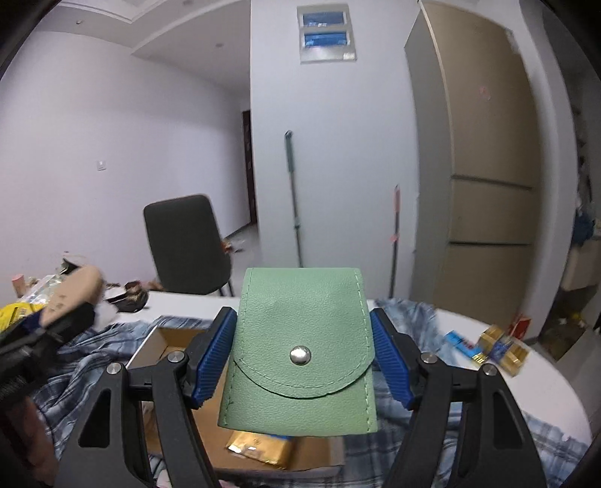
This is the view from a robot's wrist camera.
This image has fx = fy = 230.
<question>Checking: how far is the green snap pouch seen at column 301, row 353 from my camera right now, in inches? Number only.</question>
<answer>3.8</answer>
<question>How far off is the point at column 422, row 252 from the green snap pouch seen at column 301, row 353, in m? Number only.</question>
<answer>1.200</answer>
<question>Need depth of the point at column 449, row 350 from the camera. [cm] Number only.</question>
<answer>23.4</answer>
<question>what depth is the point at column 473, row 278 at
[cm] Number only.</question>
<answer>76.1</answer>
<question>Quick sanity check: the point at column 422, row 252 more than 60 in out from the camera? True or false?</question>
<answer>False.</answer>
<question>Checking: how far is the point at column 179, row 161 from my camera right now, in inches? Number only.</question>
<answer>89.0</answer>
